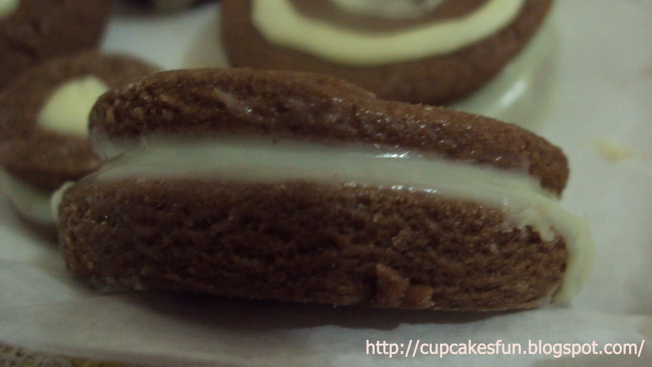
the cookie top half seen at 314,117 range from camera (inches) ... 3.1
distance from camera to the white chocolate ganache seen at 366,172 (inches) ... 3.1
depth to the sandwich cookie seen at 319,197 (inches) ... 3.0
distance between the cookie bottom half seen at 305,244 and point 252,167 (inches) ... 0.4
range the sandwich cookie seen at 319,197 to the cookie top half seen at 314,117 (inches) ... 0.4
